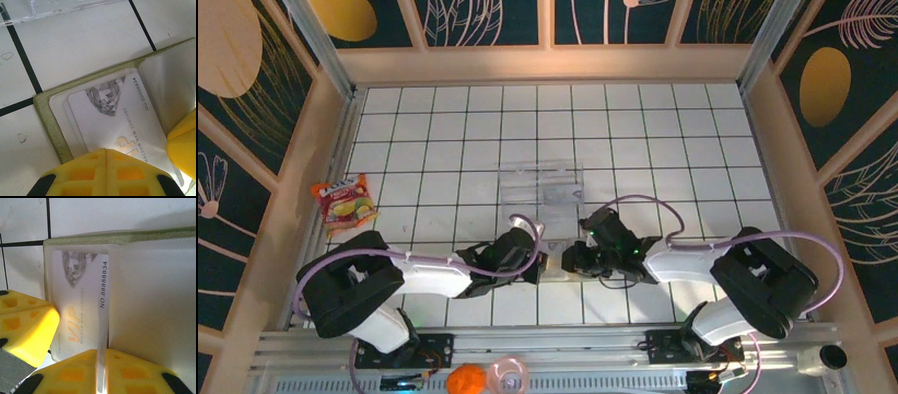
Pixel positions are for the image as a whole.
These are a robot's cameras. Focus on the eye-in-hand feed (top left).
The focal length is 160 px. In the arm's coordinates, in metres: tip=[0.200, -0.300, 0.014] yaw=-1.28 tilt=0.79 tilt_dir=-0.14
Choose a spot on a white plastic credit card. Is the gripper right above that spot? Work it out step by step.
White plastic credit card: pixel (110, 118)
Where the gripper would land: (98, 156)
Offset right in the image ≈ 0.004 m
Offset up in the image ≈ 0.024 m
Image right, in the arm's axes = (cos(yaw), sin(yaw)) = (cos(-1.28), sin(-1.28)) = (0.287, -0.958)
Image up, in the arm's axes = (-sin(yaw), cos(yaw)) = (0.958, 0.287)
Move = offset right × image right + offset up × image up = 0.004 × (0.287, -0.958) + 0.024 × (0.958, 0.287) = (0.024, 0.003) m
New position = tip + move = (0.200, -0.300) + (0.024, 0.003) = (0.224, -0.297) m
Distance to move = √(0.024² + 0.003²) = 0.024 m
Lined up (within 0.02 m)? 0.024 ≥ 0.02, so no
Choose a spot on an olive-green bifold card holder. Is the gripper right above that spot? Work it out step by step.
Olive-green bifold card holder: pixel (51, 122)
Where the gripper would land: (98, 156)
Offset right in the image ≈ -0.030 m
Offset up in the image ≈ 0.021 m
Image right, in the arm's axes = (cos(yaw), sin(yaw)) = (cos(-1.28), sin(-1.28)) = (0.287, -0.958)
Image up, in the arm's axes = (-sin(yaw), cos(yaw)) = (0.958, 0.287)
Move = offset right × image right + offset up × image up = -0.030 × (0.287, -0.958) + 0.021 × (0.958, 0.287) = (0.012, 0.035) m
New position = tip + move = (0.200, -0.300) + (0.012, 0.035) = (0.212, -0.265) m
Distance to move = √(0.012² + 0.035²) = 0.037 m
Lined up (within 0.02 m)? 0.037 ≥ 0.02, so no
